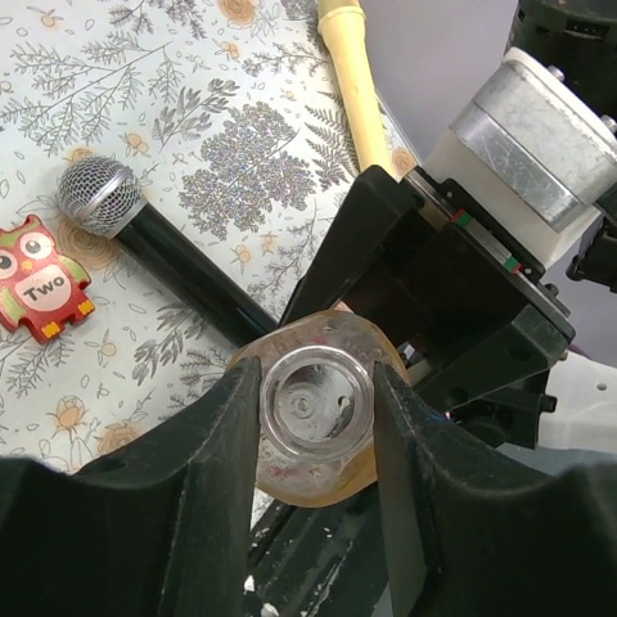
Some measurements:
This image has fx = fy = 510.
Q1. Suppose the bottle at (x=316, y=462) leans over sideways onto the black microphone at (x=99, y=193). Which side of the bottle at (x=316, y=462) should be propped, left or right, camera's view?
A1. Left

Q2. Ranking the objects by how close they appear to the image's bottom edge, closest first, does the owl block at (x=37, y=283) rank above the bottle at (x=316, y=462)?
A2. No

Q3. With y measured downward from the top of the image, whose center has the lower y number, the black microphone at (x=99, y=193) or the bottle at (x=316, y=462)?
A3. The black microphone

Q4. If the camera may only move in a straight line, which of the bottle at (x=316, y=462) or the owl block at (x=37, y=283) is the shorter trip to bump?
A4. The bottle

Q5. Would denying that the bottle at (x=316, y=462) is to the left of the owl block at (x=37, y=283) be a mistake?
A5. No

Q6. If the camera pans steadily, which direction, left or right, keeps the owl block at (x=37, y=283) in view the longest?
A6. Left

